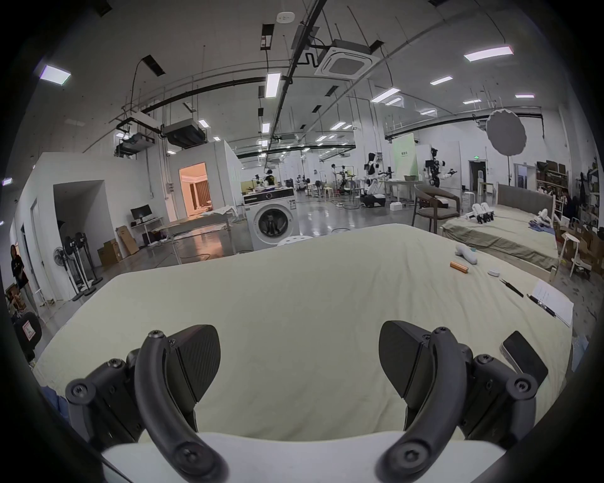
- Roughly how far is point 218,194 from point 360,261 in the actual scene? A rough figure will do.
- 675 cm
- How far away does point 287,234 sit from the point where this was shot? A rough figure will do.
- 215 cm
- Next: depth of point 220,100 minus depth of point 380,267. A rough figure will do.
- 497 cm
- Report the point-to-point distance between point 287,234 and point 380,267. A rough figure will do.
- 165 cm
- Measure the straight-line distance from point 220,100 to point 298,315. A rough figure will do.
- 879 cm
